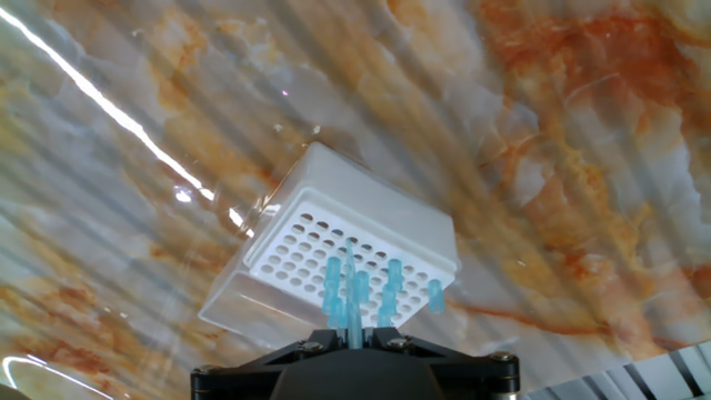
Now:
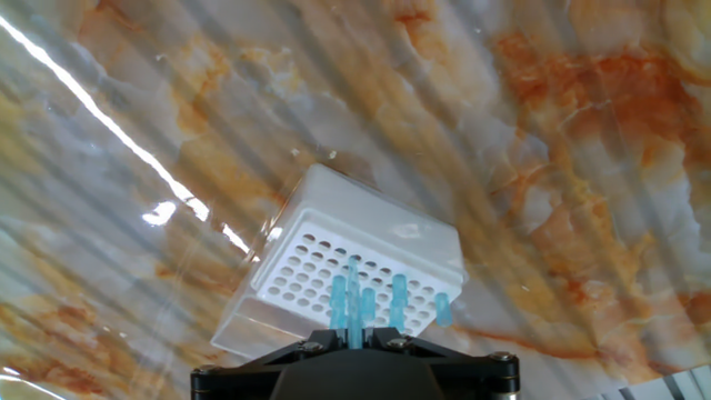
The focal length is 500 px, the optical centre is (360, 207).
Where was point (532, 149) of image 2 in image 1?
[521, 118]
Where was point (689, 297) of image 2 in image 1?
[692, 270]
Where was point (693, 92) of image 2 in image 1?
[689, 54]
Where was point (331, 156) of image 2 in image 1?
[315, 130]
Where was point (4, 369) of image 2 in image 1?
[13, 350]
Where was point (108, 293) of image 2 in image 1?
[105, 274]
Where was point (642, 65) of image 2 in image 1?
[633, 25]
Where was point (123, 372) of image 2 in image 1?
[128, 352]
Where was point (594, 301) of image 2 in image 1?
[594, 276]
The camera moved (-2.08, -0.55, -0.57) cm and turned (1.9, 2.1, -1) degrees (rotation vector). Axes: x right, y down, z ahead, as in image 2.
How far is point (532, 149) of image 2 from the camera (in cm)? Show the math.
Same point in image 1: (521, 118)
Lens distortion: small
Corrected for the turn = (521, 118) rotated by (-1.9, -2.1, 1) degrees = (502, 139)
Shift in x = 502 - 532 = -30 px
Pixels from centre = 502 - 360 = 142 px
Depth = (focal length * move right - pixels from centre * move ahead) / shift = (500 * (-2.08) - 142 * (-0.57)) / (-30) = (-1040 - (-80.94)) / (-30) = -959.06 / (-30) = 32.0 cm
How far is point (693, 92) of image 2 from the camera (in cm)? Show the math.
Same point in image 1: (689, 54)
Lens distortion: small
Corrected for the turn = (689, 54) rotated by (-1.9, -2.1, 1) degrees = (663, 81)
Shift in x = 663 - 693 = -30 px
Pixels from centre = 663 - 360 = 303 px
Depth = (focal length * move right - pixels from centre * move ahead) / shift = (500 * (-2.08) - 303 * (-0.57)) / (-30) = (-1040 - (-172.71)) / (-30) = -867.29 / (-30) = 28.9 cm
